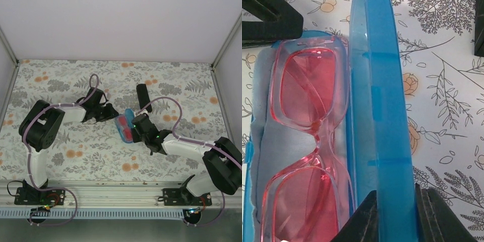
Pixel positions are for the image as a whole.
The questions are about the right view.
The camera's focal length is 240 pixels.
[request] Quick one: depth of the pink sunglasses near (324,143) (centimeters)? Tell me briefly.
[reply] In camera coordinates, the pink sunglasses near (324,143) has a depth of 12.1 centimeters.
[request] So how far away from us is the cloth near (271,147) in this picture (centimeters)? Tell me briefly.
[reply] The range from the camera to the cloth near (271,147) is 12.5 centimeters.
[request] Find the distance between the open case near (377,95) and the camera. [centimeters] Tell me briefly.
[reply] The open case near (377,95) has a depth from the camera of 8.7 centimeters.
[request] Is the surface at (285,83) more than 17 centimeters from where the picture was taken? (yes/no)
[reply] no
